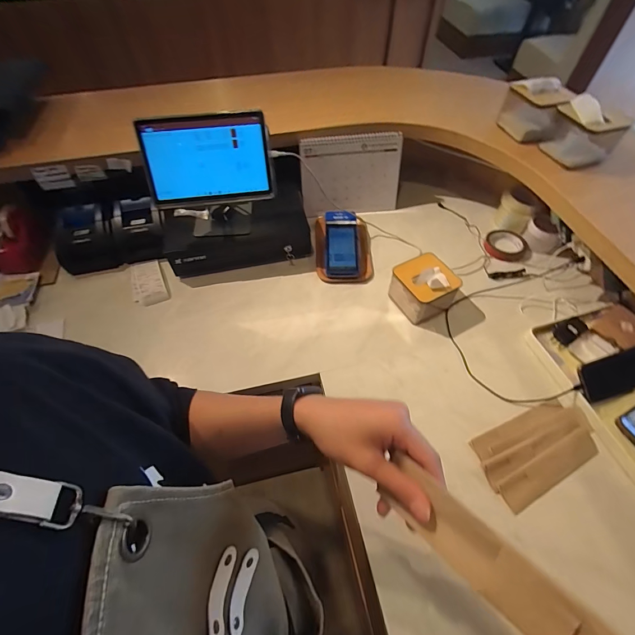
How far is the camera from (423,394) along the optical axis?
2.182 ft

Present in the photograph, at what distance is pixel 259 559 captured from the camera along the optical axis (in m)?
0.326

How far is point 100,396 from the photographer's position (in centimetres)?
26.8

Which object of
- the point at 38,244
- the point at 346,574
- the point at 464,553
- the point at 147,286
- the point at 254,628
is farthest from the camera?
the point at 346,574

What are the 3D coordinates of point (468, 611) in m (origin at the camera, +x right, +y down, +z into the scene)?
(0.210, 0.409, 0.473)

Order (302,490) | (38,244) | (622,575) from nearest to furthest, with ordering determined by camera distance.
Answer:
1. (622,575)
2. (38,244)
3. (302,490)

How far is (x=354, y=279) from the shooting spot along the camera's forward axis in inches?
31.99

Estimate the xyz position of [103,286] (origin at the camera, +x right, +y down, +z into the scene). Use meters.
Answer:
(-0.512, -0.074, 0.813)

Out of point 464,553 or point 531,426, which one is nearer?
point 464,553

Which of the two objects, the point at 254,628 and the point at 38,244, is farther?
the point at 38,244

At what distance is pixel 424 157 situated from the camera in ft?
3.091

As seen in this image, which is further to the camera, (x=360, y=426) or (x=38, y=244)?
(x=38, y=244)

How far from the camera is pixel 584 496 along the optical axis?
56.1 cm

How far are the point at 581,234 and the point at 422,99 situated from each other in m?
0.701

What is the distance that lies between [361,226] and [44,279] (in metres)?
0.792

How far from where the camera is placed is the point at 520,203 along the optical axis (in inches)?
33.66

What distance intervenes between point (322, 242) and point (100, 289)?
543 mm

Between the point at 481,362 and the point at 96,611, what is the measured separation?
2.260 feet

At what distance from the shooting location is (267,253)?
0.828 metres

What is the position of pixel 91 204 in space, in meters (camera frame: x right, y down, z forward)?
(-0.548, -0.274, 0.826)

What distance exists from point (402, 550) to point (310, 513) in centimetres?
88.3

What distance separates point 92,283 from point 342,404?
767mm

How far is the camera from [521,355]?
694 millimetres
